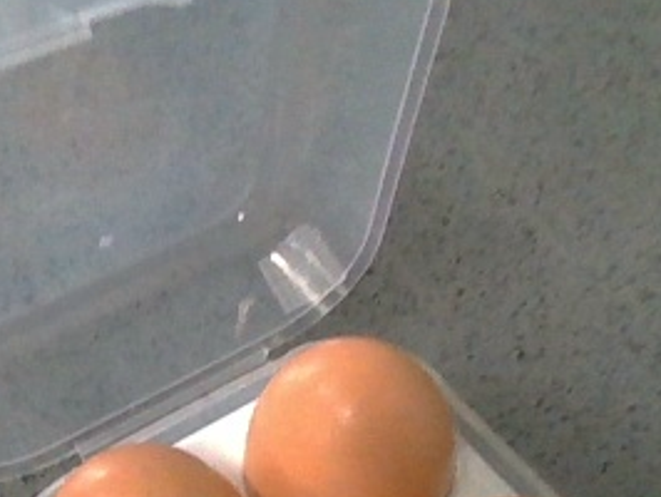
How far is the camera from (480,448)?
0.193 m

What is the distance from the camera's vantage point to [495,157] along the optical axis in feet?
1.041

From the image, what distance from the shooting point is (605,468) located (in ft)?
0.781

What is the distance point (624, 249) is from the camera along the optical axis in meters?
0.291

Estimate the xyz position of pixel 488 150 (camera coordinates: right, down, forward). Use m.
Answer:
(0.048, -0.029, 0.320)

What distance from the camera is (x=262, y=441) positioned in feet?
0.595

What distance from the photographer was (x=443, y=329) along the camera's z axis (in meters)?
0.265

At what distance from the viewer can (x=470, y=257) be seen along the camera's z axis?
28.6 centimetres

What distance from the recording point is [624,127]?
332 millimetres

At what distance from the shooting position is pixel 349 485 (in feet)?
0.566
